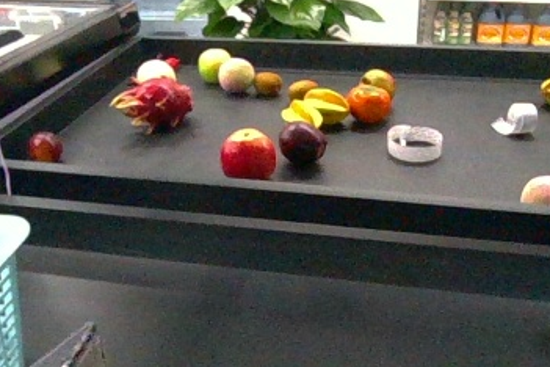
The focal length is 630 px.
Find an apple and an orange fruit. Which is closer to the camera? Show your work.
Apple: pixel (248, 151), depth ~ 106.6 cm
Orange fruit: pixel (369, 101), depth ~ 126.7 cm
Comparison: 106.6 < 126.7
Answer: apple
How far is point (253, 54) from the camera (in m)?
1.610
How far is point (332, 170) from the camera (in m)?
1.109
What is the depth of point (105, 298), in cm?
80.5
